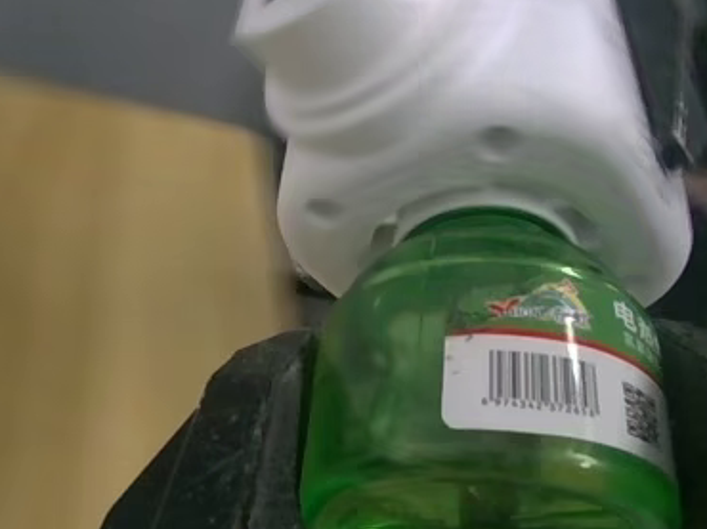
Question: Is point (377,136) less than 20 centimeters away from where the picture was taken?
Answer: yes

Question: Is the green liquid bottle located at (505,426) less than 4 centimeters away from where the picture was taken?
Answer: no

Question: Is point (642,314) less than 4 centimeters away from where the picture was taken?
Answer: no

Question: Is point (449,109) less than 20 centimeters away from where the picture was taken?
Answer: yes

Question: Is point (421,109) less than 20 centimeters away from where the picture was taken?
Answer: yes

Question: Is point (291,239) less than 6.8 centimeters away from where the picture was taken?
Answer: no

